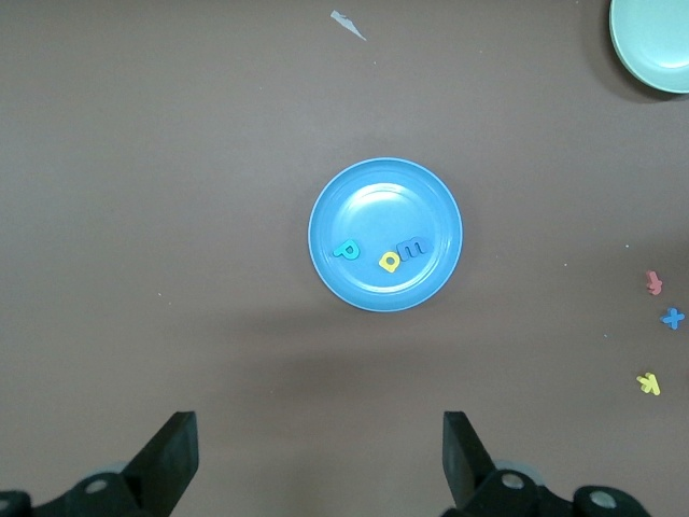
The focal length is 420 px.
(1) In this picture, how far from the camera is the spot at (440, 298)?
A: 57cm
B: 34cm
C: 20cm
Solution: A
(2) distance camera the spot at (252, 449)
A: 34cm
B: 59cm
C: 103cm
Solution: B
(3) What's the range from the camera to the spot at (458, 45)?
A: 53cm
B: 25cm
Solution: A
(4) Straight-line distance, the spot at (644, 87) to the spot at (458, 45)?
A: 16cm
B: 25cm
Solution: B
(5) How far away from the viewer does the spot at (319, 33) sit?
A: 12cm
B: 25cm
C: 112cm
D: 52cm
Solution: D
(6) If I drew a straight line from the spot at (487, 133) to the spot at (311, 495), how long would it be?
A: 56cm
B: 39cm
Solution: A
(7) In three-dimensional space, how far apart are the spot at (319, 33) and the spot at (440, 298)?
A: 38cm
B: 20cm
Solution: A
